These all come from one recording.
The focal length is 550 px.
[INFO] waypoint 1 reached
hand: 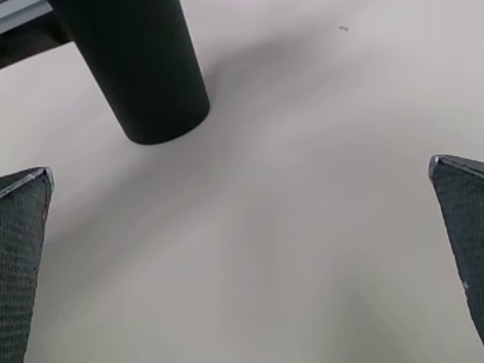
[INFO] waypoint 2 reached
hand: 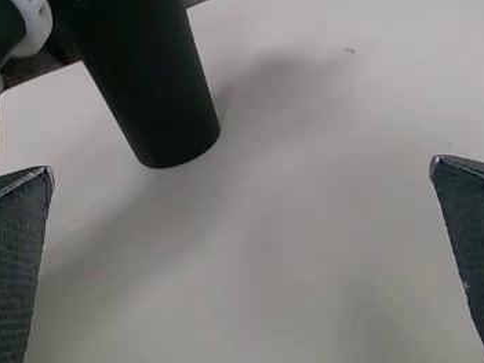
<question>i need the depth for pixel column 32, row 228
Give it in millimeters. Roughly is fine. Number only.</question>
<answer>87</answer>
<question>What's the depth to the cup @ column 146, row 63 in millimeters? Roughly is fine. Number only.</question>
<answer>302</answer>
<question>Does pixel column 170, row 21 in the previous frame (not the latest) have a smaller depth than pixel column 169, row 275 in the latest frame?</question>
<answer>Nope</answer>
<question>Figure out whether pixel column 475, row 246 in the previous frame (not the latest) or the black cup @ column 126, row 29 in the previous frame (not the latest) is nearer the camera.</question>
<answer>pixel column 475, row 246 in the previous frame (not the latest)</answer>
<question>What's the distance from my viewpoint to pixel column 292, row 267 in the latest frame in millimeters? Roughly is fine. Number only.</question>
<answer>240</answer>
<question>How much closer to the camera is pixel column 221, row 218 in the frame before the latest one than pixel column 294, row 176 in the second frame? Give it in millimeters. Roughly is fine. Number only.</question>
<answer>42</answer>
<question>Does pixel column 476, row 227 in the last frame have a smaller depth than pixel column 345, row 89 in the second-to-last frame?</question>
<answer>Yep</answer>
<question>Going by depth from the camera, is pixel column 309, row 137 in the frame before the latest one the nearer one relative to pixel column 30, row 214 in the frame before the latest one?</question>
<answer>Nope</answer>
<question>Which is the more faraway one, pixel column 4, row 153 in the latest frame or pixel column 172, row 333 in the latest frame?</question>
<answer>pixel column 4, row 153 in the latest frame</answer>
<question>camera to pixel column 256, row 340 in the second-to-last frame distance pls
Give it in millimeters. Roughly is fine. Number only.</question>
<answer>192</answer>
